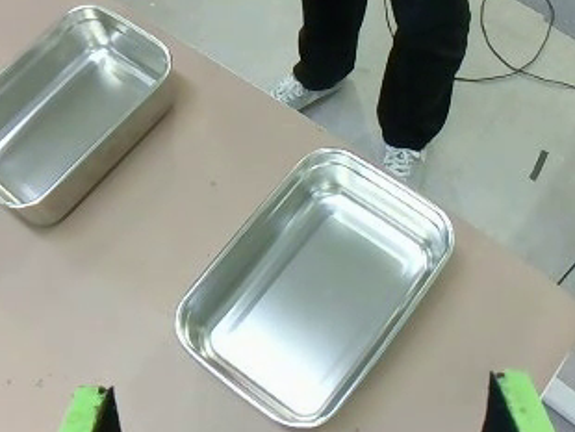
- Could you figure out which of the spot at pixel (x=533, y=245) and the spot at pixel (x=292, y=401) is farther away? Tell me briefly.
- the spot at pixel (x=533, y=245)
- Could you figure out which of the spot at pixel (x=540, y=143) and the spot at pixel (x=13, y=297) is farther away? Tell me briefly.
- the spot at pixel (x=540, y=143)
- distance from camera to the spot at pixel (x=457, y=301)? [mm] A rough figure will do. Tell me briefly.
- Close to 492 mm.
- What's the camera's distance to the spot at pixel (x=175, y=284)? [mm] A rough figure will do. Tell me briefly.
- Maybe 504 mm.
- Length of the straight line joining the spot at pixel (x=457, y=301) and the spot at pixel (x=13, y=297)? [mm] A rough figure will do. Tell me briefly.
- Estimated: 348 mm.
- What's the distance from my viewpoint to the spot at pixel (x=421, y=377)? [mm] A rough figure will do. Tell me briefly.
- Maybe 469 mm.
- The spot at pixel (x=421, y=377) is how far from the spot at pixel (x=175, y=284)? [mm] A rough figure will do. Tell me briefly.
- 197 mm
